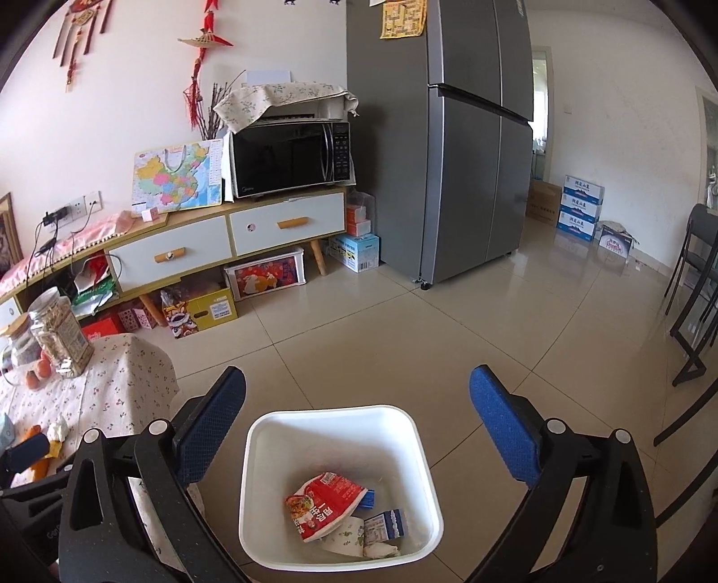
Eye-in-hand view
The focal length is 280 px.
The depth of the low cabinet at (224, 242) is 91.0 cm.
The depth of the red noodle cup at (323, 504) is 35.8 cm.
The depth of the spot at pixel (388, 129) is 98.8 cm.
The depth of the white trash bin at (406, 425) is 33.9 cm.
